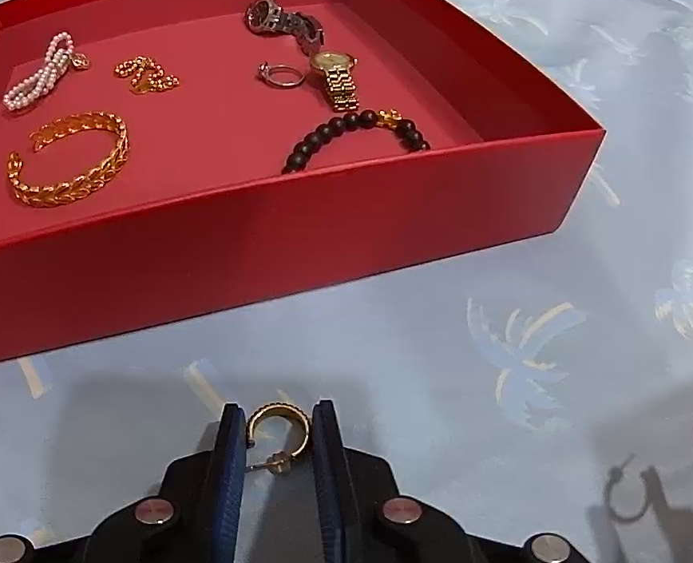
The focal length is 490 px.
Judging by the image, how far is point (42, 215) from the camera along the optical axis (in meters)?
0.168

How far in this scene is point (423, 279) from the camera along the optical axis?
0.165m

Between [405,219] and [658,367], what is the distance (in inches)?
4.24

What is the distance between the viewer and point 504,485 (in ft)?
0.401

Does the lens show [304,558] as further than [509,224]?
No

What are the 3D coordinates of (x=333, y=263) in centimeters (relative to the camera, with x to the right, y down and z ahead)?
(-0.4, -0.5, 15.0)

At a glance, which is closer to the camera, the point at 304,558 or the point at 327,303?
the point at 304,558

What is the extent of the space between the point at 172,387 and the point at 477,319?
0.319 ft

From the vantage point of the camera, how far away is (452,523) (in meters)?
0.075

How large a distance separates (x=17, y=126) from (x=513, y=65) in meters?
0.241

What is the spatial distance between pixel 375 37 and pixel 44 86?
199 millimetres

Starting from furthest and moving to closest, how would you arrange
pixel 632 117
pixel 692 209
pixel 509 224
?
pixel 632 117, pixel 692 209, pixel 509 224

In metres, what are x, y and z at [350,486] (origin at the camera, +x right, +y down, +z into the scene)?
(0.001, 0.038, 0.086)

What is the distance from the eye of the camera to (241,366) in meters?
0.138

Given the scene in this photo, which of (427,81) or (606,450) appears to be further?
(427,81)

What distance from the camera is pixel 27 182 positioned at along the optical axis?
17.9 cm

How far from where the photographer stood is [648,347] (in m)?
0.155

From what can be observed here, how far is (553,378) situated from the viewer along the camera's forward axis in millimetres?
145

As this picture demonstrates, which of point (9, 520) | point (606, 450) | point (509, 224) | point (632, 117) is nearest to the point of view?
point (9, 520)

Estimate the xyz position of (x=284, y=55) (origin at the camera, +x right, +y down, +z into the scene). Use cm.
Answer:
(-3.2, -12.8, 25.6)

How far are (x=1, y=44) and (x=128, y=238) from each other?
240 millimetres

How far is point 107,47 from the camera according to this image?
10.19 inches
